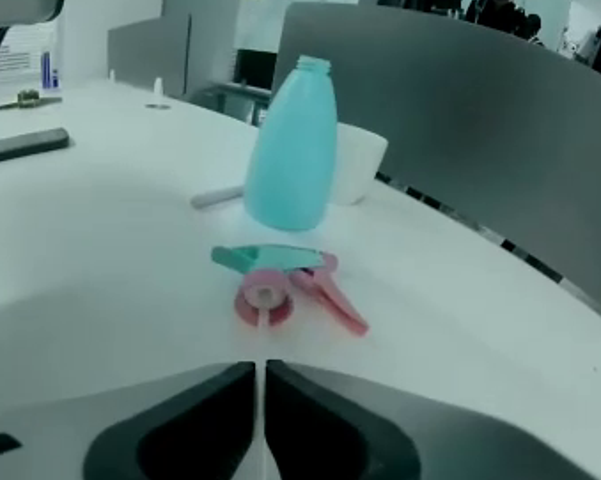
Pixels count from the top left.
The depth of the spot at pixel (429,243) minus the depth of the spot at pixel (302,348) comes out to 14.2 cm.
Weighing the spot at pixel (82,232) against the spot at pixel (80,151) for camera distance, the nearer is the spot at pixel (82,232).
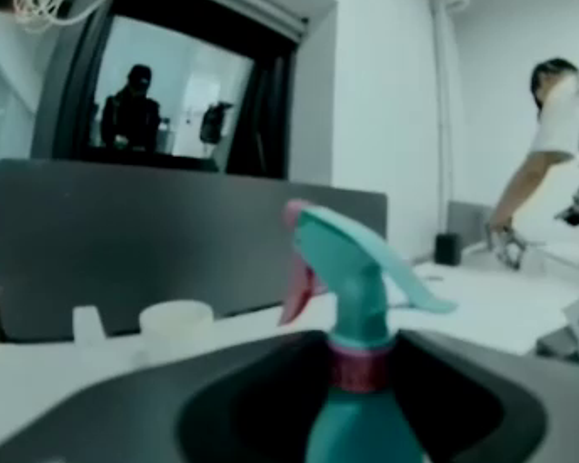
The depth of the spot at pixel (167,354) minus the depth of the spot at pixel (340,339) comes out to 16.0 cm.
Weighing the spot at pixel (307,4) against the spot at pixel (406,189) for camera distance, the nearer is the spot at pixel (307,4).
